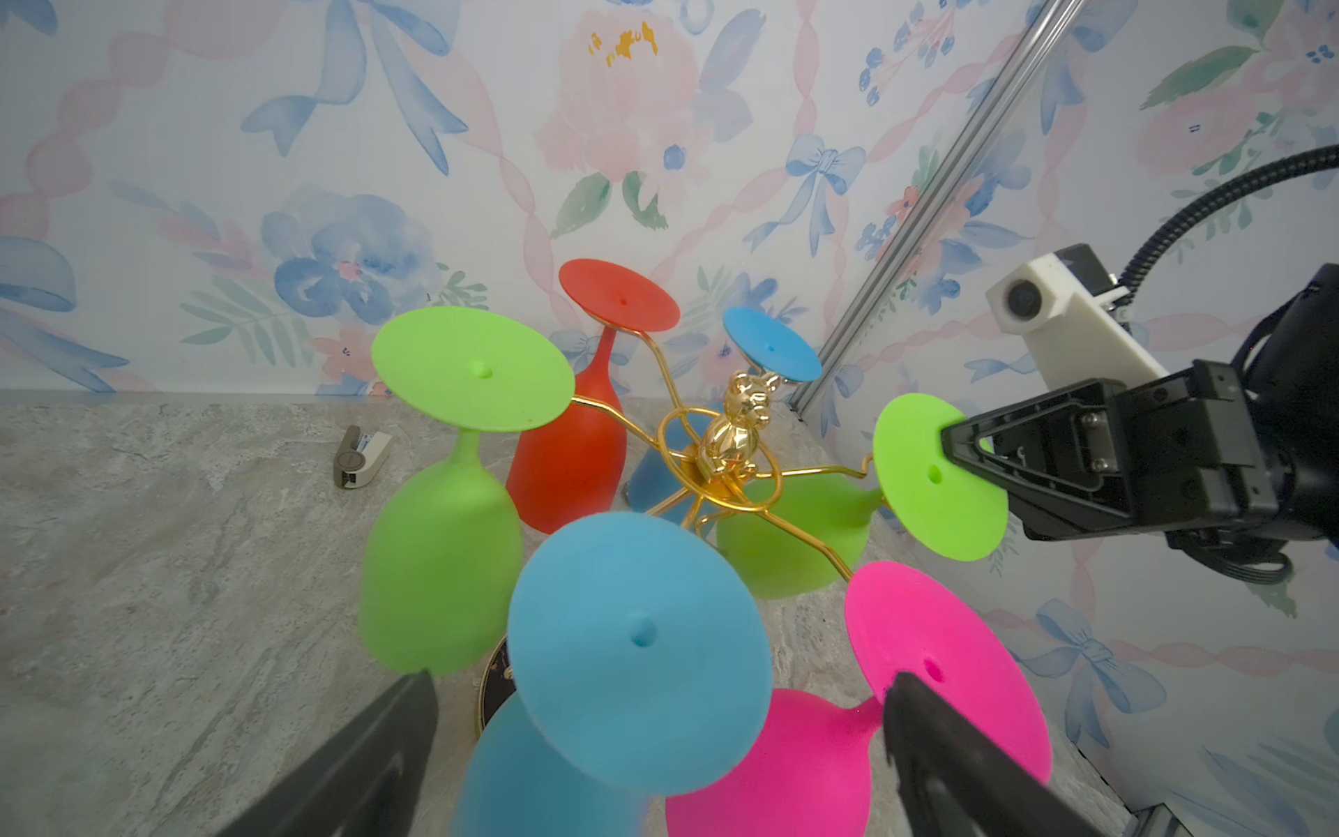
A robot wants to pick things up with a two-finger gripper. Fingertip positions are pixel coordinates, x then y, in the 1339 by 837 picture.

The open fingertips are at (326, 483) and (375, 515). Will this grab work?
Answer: No

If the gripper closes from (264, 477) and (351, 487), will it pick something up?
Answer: No

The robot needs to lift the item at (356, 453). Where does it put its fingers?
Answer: [[328, 453], [390, 471]]

